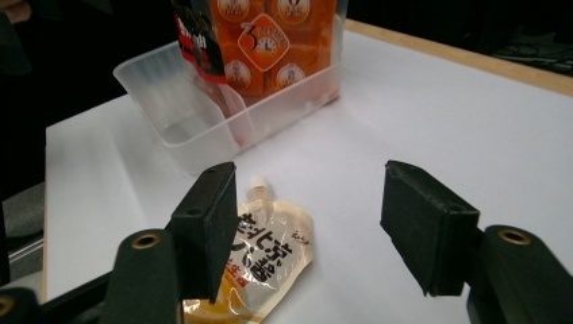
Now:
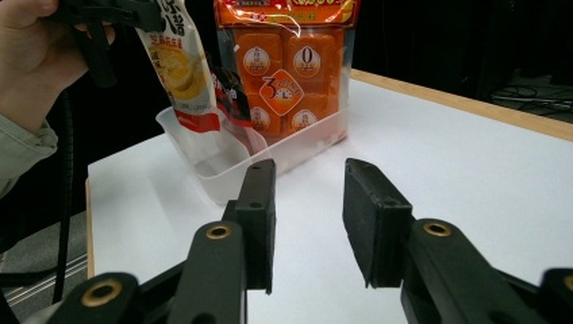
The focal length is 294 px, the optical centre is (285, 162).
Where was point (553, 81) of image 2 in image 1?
[556, 39]
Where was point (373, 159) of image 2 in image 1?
[369, 123]
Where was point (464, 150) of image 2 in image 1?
[472, 113]
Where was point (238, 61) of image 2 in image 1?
[211, 2]
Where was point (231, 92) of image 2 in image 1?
[200, 39]
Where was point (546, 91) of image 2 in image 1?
[548, 50]
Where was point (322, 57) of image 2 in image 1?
[312, 0]
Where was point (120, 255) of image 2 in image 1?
[79, 234]
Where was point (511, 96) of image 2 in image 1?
[512, 55]
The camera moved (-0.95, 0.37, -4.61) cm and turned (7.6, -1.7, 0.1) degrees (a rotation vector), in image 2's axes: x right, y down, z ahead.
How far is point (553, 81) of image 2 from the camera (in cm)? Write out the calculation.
Same point in image 1: (556, 39)
Lens distortion: small
Corrected for the turn = (556, 39) rotated by (-7.6, 1.7, -0.1) degrees = (559, 80)
Disparity in x = 559 - 553 = 6 px, too small to triangulate
Depth ≈ 171.5 cm
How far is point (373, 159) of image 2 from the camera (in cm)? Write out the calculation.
Same point in image 1: (369, 123)
Lens distortion: small
Corrected for the turn = (369, 123) rotated by (-7.6, 1.7, -0.1) degrees = (378, 162)
Disparity in x = 378 - 373 = 5 px, too small to triangulate
Depth ≈ 36.9 cm
